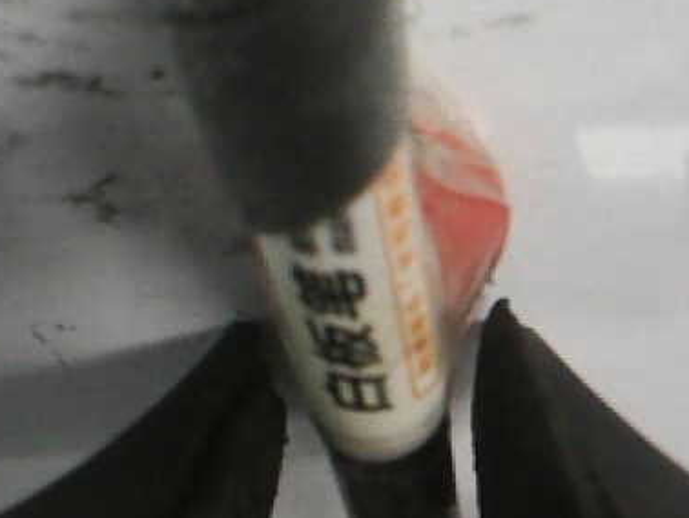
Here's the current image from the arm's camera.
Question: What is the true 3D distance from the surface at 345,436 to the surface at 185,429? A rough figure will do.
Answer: 2 centimeters.

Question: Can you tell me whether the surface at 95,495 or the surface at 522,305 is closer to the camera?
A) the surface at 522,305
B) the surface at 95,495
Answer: B)

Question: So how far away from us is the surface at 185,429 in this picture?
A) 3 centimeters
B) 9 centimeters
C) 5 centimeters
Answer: B)

